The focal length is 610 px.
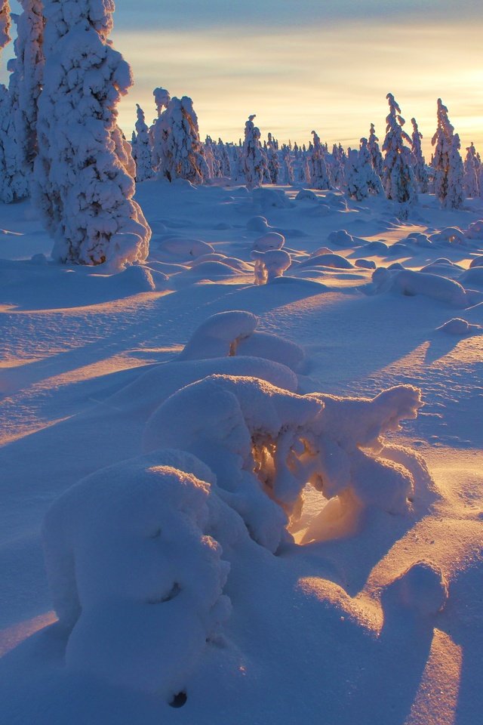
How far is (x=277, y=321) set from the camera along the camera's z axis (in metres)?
7.30

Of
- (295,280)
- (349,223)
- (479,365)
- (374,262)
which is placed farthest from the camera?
(349,223)

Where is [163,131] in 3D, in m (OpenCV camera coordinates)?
(-3.87, -11.46, 30.12)

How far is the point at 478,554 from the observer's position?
2.28 m

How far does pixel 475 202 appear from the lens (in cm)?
5138

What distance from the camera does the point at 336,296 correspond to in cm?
849

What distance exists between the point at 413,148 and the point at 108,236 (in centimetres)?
5675

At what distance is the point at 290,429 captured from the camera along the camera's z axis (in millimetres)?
2482

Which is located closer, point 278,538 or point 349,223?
point 278,538

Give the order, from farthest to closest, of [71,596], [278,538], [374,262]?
[374,262] > [278,538] > [71,596]

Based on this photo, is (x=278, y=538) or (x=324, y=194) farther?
(x=324, y=194)

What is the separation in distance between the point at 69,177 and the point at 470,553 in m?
10.9

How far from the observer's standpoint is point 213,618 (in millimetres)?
1613

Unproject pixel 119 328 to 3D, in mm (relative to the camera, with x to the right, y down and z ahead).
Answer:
(-1477, -416, 7367)

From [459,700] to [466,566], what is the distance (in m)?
0.60

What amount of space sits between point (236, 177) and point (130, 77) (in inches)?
1962

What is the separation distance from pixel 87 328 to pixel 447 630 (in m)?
6.04

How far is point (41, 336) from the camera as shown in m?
6.86

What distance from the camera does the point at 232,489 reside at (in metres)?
2.19

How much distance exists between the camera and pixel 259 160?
3962 cm

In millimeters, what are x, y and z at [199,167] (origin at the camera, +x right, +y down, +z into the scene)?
(-2165, -10085, 31422)

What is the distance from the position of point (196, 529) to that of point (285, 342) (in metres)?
3.39

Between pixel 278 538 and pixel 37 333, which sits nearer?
pixel 278 538
